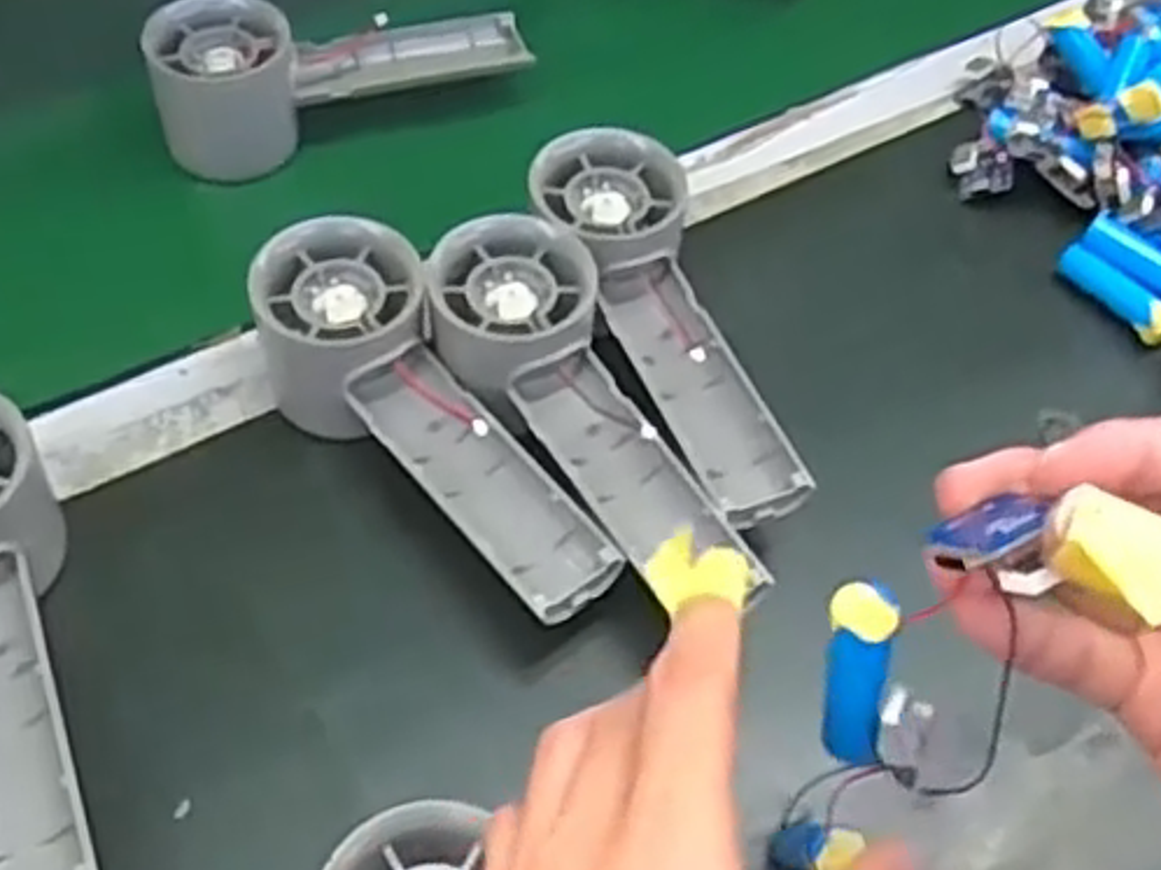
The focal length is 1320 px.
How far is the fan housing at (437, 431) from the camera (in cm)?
44.6
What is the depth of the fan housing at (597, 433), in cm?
44.1
